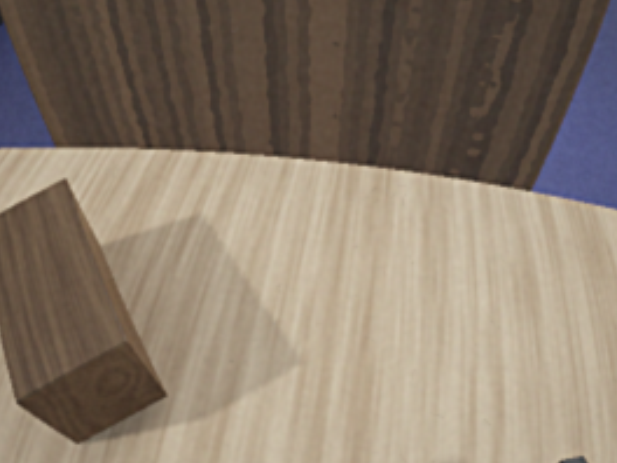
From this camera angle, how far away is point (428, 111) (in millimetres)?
490

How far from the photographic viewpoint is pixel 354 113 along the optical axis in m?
0.511

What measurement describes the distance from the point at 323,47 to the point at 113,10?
23.2cm

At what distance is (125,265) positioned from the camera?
8.63 inches

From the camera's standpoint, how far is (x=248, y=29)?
449 millimetres

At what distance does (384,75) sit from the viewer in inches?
18.42

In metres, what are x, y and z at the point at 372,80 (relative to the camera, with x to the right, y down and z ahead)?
(0.066, -0.160, 0.475)

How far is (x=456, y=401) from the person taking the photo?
173 millimetres

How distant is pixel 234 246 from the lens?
226 mm

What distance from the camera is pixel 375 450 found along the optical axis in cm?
16.1

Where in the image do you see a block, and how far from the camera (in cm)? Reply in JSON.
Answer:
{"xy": [64, 319], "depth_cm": 14.3}

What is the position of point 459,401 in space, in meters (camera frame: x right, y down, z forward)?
(0.061, 0.068, 0.173)
